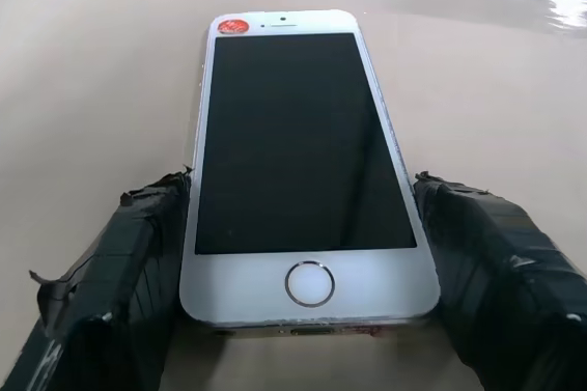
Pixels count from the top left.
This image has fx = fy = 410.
How wide should I open the fingers to get around the white smartphone?
A: 13.6 centimetres B: 8.4 centimetres C: 22.0 centimetres D: 5.2 centimetres
-> D
depth of the white smartphone
A: 19.5 centimetres B: 4.1 centimetres C: 8.9 centimetres D: 1.9 centimetres
-> C
